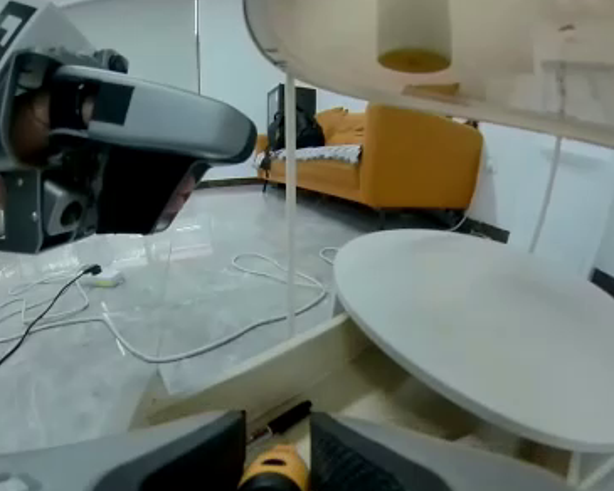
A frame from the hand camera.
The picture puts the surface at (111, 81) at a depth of 86 millimeters.
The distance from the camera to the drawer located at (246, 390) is 182 millimeters.
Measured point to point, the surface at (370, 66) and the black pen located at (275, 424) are 425 millimeters apart.
